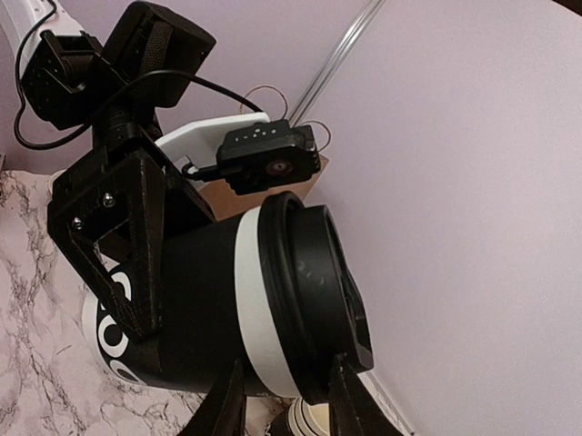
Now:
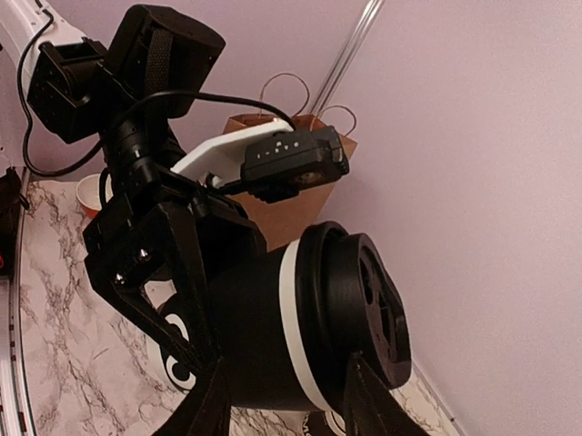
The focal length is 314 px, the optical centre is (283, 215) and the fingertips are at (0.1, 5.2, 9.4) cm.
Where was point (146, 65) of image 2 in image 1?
[145, 52]
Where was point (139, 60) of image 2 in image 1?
[138, 50]
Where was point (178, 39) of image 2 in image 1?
[176, 32]
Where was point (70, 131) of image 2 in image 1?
[63, 116]
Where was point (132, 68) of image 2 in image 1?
[129, 58]
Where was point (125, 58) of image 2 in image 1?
[122, 49]
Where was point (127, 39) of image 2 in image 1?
[126, 33]
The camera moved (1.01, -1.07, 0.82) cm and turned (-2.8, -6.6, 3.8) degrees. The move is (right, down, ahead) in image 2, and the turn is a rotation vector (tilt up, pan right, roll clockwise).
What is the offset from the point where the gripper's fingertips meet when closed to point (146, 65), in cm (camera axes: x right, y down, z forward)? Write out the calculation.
Same point in image 1: (145, 52)
Lens distortion: too large to triangulate
Depth: about 15.2 cm
Right of the camera: about -7.7 cm
Down from the camera: about -8.4 cm
Offset = (right, down, depth) - fingertips = (-7.7, -8.4, 15.2) - (0.1, 5.2, 9.4) = (-7.8, -13.6, 5.8) cm
Would the fingertips close on that exact spot? no
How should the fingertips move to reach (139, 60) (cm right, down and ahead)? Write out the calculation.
Same point in image 1: (138, 50)
Lens distortion: too large to triangulate
Depth: about 16.2 cm
Right of the camera: about -8.8 cm
Down from the camera: about -9.5 cm
Offset = (right, down, depth) - fingertips = (-8.8, -9.5, 16.2) - (0.1, 5.2, 9.4) = (-8.9, -14.7, 6.8) cm
Would the fingertips close on that exact spot? no
